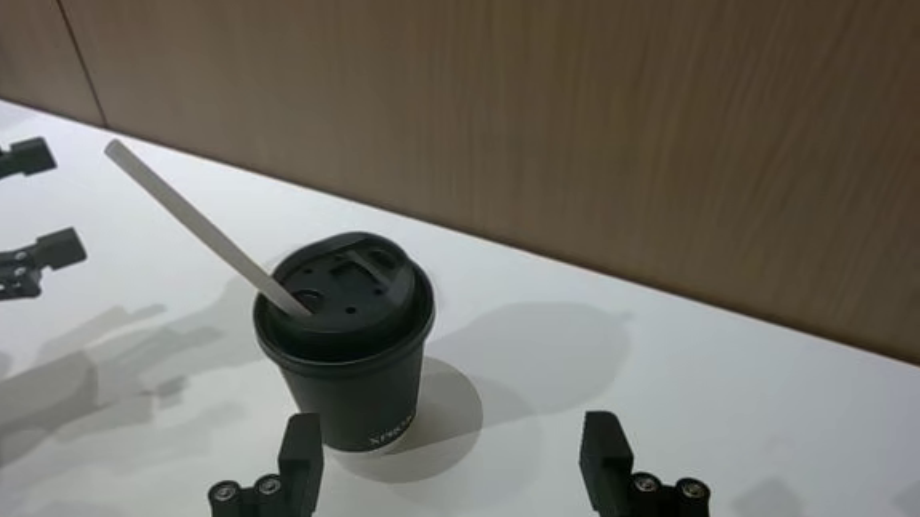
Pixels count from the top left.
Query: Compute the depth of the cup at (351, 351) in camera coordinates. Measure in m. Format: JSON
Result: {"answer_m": 0.282}
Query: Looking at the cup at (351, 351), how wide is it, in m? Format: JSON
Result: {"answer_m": 0.080}
